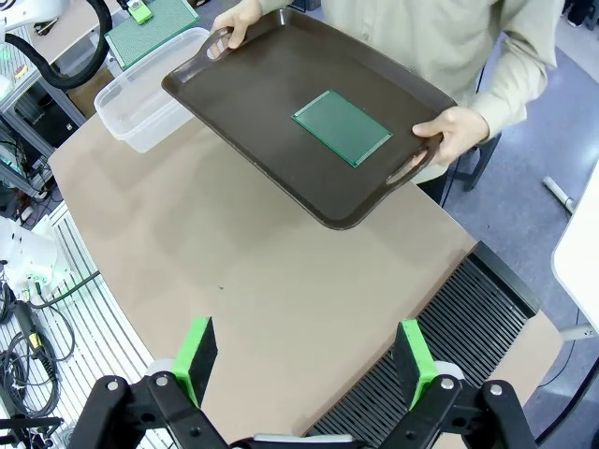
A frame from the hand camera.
[INFO] the black rack near (448, 318) depth: 0.534 metres
[INFO] the tray near (252, 85) distance to camera: 0.506 metres
[INFO] the spot at (537, 337) depth: 0.521 metres
[INFO] range delta the spot at (554, 178) minus the spot at (274, 49): 1.041 metres
[INFO] the spot at (132, 152) depth: 0.705 metres
[INFO] farthest of the spot at (184, 122) and the spot at (182, 70): the spot at (184, 122)
